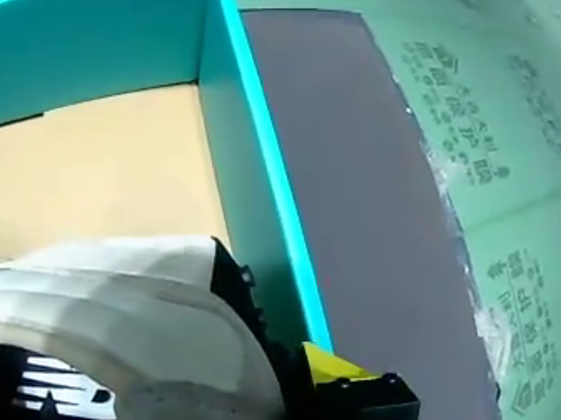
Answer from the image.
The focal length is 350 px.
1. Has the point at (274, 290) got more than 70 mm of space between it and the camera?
Yes
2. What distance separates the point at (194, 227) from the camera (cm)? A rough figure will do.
27 cm
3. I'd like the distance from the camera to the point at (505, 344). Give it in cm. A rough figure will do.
117 cm
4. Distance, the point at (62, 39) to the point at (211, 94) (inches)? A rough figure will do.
5 in
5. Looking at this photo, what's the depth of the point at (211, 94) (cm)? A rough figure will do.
24 cm
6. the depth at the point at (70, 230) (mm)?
241 mm
